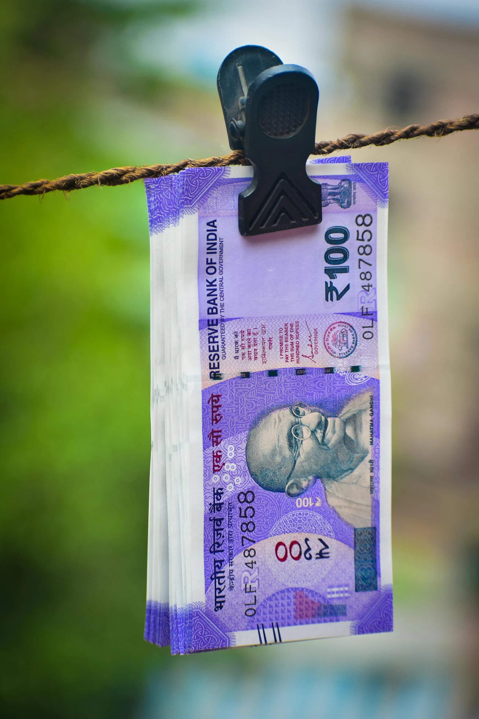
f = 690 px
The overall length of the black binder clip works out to 52 mm.
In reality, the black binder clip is 24 mm wide.
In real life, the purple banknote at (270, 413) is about 146 mm long.
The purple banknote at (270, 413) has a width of 73 mm.
